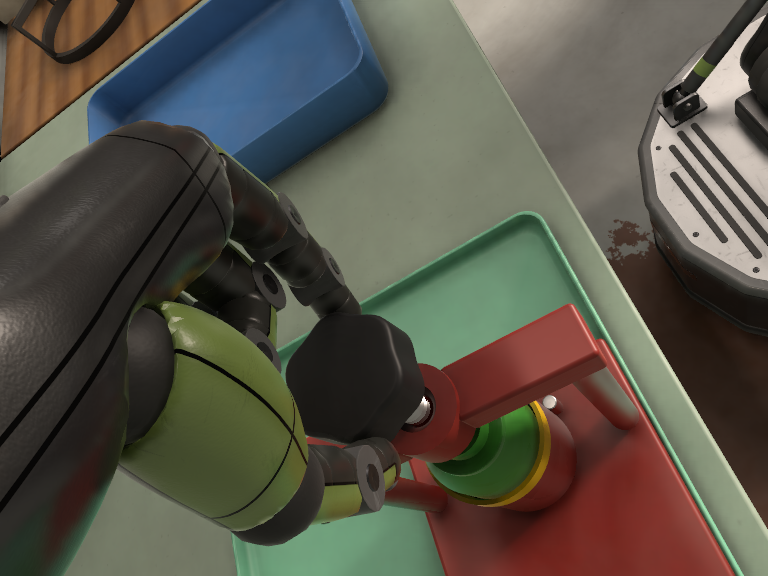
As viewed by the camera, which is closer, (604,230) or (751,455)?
(751,455)

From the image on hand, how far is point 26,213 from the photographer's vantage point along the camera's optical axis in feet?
0.309

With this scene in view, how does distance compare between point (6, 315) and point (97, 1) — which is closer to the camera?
point (6, 315)

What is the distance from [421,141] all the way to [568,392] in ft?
0.779

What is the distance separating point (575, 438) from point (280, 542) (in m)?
0.247

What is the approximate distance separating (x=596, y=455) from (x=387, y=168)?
27.3 cm

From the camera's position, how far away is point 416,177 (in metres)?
0.481

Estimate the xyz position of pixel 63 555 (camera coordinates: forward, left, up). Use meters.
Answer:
(0.079, 0.041, -0.034)

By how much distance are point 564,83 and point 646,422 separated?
4.084 ft

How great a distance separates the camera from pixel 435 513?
35.9cm

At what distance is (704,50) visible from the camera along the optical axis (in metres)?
1.009

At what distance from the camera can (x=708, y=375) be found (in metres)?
1.061

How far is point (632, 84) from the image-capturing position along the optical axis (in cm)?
133.1

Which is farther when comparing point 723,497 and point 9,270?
point 723,497

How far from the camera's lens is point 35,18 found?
3.114 feet

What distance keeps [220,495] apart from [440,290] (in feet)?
1.087

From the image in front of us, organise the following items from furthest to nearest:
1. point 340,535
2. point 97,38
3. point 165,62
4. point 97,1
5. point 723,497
point 97,1, point 97,38, point 165,62, point 340,535, point 723,497

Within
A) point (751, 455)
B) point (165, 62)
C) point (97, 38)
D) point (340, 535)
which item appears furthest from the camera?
point (751, 455)

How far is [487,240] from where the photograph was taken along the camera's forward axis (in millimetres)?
419

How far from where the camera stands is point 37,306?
7.8cm

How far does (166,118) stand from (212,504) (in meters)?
0.637

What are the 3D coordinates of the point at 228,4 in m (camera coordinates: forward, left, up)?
(0.633, 0.158, 0.288)

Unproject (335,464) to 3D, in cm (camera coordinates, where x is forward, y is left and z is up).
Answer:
(14.2, 1.1, -4.0)
